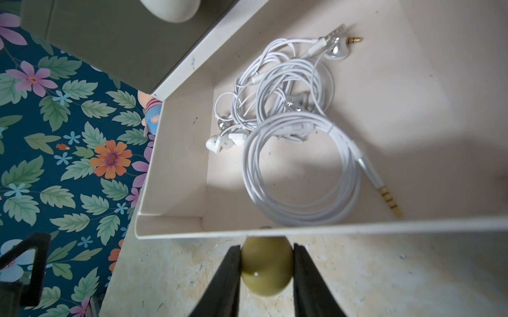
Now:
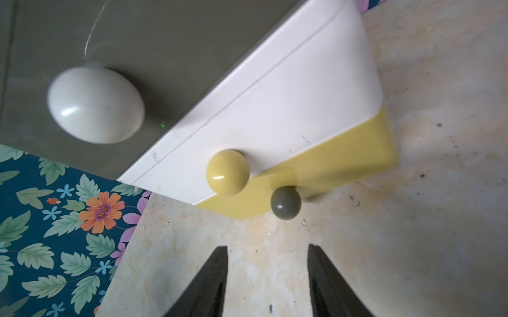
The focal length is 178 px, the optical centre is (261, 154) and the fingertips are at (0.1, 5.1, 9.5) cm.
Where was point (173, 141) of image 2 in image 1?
[213, 42]
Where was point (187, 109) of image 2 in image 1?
[233, 1]
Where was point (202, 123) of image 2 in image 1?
[242, 22]
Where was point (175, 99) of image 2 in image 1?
out of view
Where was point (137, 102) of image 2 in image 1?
out of view
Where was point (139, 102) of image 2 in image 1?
out of view
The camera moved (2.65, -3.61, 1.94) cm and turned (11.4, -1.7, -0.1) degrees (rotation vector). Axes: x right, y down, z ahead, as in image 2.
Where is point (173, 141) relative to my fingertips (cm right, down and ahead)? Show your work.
Same point in image 1: (213, 42)
Lens distortion: small, but non-square pixels can throw off triangulation
Estimated depth ≈ 10.8 cm
Right of the camera = (x - centre x) · depth / focal length = (173 - 261) · 10.8 / 178 = -5.3 cm
Down from the camera = (y - centre y) · depth / focal length = (141 - 154) · 10.8 / 178 = -0.8 cm
From the fingertips = (right, down, depth) - fingertips = (-5.3, -0.8, 10.8) - (0.1, 5.1, 9.5) = (-5.4, -5.9, 1.3) cm
Would the fingertips close on that exact spot? no
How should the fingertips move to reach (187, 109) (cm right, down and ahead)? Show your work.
Same point in image 1: (233, 1)
Lens distortion: small
With the camera's turn undone = (233, 1) rotated by (-11.4, 1.7, 0.1) degrees = (242, 55)
Shift in x = 242 - 187 = 55 px
Pixels from centre = 242 - 261 = -19 px
Depth = (focal length · move right - pixels from centre · move ahead) / shift = (178 · 2.65 - (-19) · 1.94) / 55 = (471.7 - (-36.86)) / 55 = 508.56 / 55 = 9.2 cm
Right of the camera = (x - centre x) · depth / focal length = (187 - 261) · 9.2 / 178 = -3.8 cm
Down from the camera = (y - centre y) · depth / focal length = (109 - 154) · 9.2 / 178 = -2.3 cm
From the fingertips = (right, down, depth) - fingertips = (-3.8, -2.3, 9.2) - (0.1, 5.1, 9.5) = (-3.9, -7.4, -0.3) cm
Would the fingertips close on that exact spot? no
